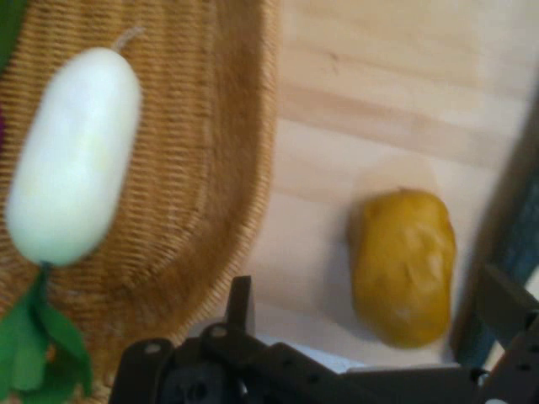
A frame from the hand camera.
[request] If we want the white radish at (75, 156) and the potato at (402, 264) less likely to touch, which way should the white radish at (75, 156) be nudged sideways in the picture, right or left?
[reply] left
[request] If the image were spun half a turn in its own plane, would the potato at (402, 264) lie to the left or right of the white radish at (75, 156)?
[reply] left
